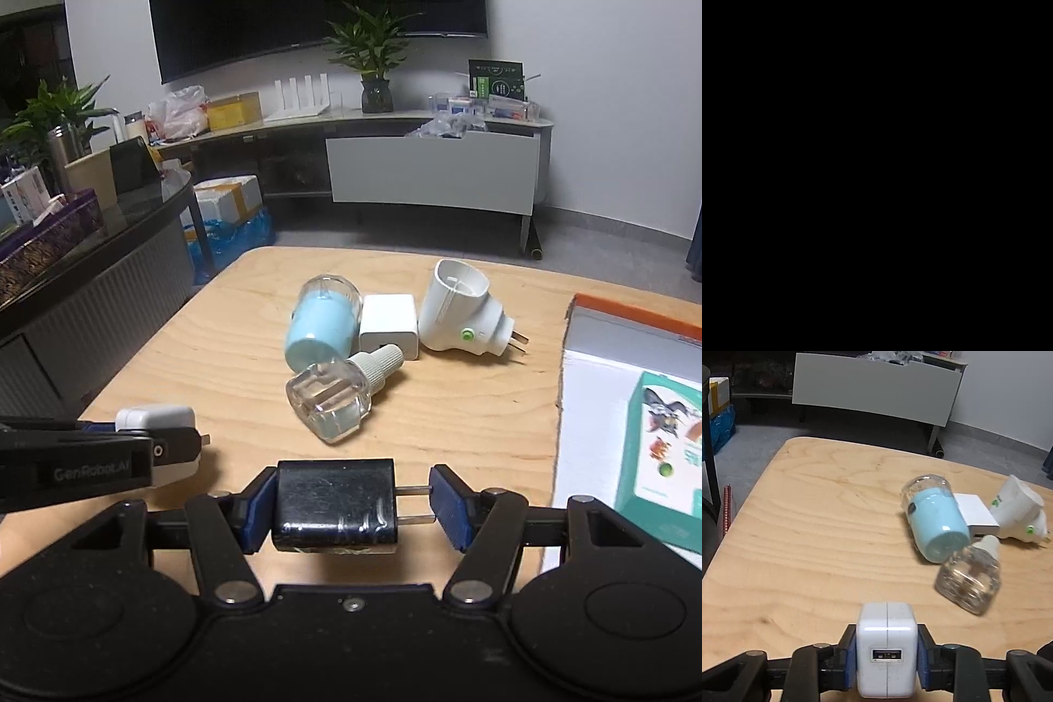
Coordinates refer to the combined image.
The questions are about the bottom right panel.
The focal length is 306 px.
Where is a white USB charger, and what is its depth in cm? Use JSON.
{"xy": [887, 649], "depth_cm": 12.8}
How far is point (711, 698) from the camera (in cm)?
6.2
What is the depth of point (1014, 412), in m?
1.438
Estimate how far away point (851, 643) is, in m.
0.124
